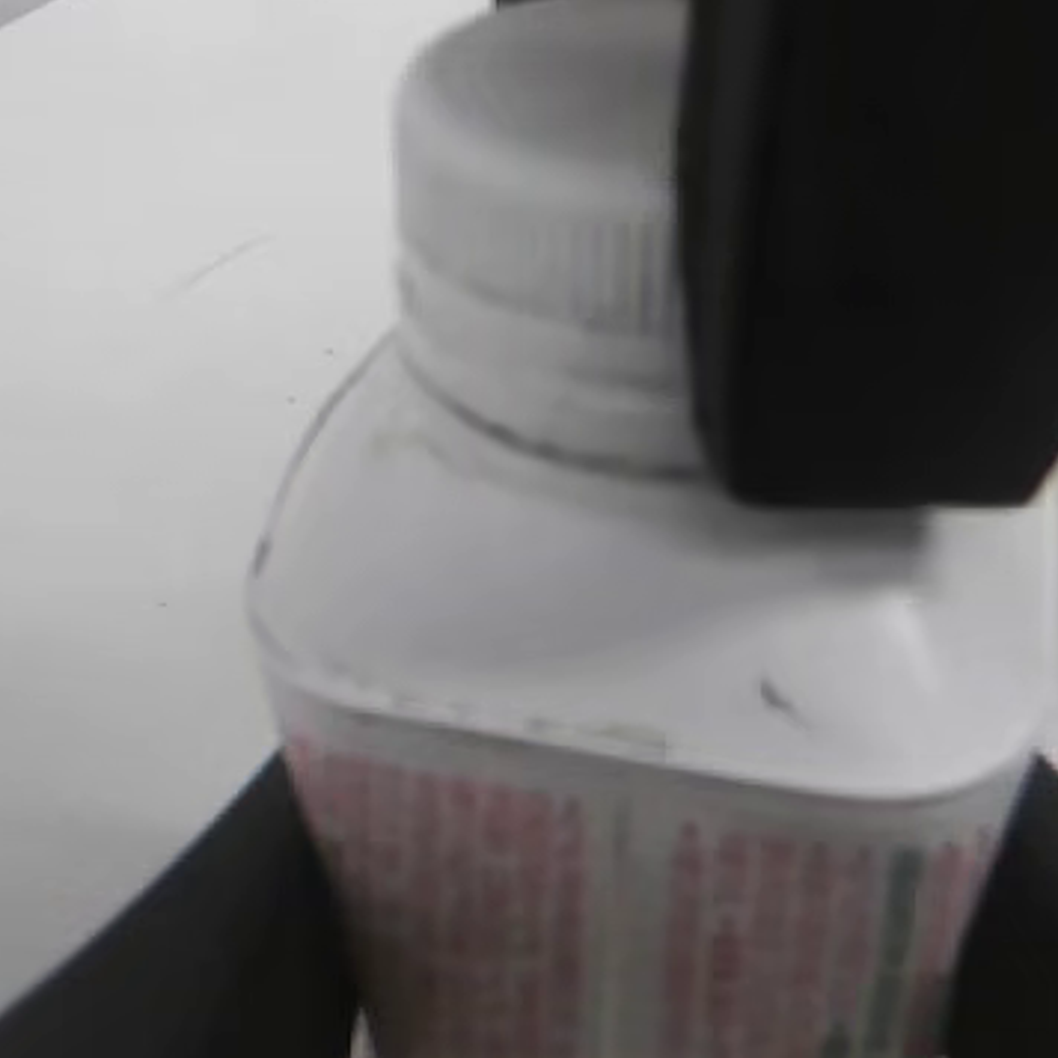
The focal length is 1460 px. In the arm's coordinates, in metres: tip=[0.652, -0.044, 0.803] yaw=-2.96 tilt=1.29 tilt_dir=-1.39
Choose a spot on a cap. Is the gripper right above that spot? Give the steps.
Cap: at (533, 194)
Going straight down, the gripper lands at: (651, 844)
Gap right in the picture ≈ -0.007 m
Gap up in the picture ≈ 0.001 m
Picture right, in the arm's axes = (cos(yaw), sin(yaw)) = (cos(-2.96), sin(-2.96)) = (-0.984, -0.181)
Picture up, in the arm's axes = (-sin(yaw), cos(yaw)) = (0.181, -0.984)
Move = gap right × picture right + gap up × picture up = -0.007 × (-0.984, -0.181) + 0.001 × (0.181, -0.984) = (0.007, 0.000) m
Target = tip + move = (0.652, -0.044) + (0.007, 0.000) = (0.659, -0.044) m
Distance to move = √(0.007² + 0.000²) = 0.007 m
Lined up (within 0.02 m)? 0.007 < 0.02, so yes
